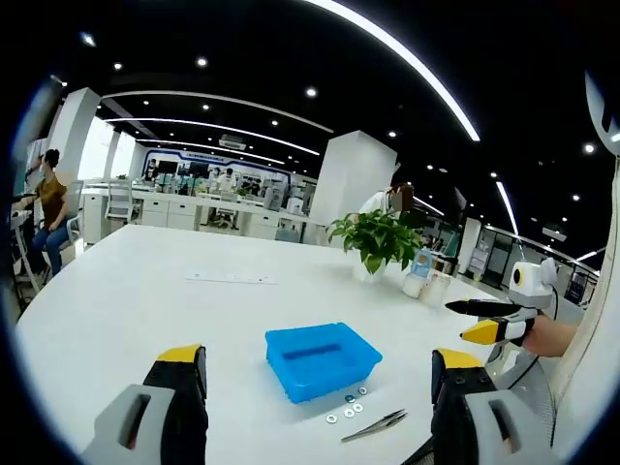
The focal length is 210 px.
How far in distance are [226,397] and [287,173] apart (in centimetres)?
601.0

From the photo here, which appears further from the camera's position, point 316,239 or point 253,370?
point 316,239

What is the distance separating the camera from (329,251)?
127.0cm

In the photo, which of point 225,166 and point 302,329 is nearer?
point 302,329

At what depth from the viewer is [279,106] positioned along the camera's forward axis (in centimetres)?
287.9

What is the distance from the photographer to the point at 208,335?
311mm

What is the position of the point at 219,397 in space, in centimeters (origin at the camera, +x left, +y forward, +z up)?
(13.9, 19.8, -19.9)

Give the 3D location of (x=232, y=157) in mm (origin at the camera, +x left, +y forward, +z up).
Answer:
(2592, 5112, 2742)

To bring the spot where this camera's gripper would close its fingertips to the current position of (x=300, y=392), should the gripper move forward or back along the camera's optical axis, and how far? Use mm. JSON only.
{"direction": "forward", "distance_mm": 103}

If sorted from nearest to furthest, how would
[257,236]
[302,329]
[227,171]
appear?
1. [302,329]
2. [257,236]
3. [227,171]

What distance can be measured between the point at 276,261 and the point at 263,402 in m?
0.65

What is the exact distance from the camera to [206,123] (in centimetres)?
348.6

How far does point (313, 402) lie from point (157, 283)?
45.7 cm

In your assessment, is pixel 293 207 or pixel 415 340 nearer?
pixel 415 340

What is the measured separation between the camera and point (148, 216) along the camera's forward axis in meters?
1.83

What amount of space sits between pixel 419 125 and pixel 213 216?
15.053ft

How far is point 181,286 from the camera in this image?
428mm

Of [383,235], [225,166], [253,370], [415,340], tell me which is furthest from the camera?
[225,166]

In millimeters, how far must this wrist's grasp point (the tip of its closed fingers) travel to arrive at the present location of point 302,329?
239

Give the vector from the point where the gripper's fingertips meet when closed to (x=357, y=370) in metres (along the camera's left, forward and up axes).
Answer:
(-0.053, 0.158, -0.126)

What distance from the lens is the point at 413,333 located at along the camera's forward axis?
49.5 centimetres

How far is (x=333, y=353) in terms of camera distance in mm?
362

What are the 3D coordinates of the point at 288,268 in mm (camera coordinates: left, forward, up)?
(130, 784, -69)

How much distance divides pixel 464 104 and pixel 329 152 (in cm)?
257.9

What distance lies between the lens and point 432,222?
4728 millimetres

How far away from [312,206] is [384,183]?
1.38 m

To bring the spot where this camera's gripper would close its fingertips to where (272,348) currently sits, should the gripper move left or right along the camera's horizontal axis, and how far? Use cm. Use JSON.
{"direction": "left", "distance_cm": 7.6}
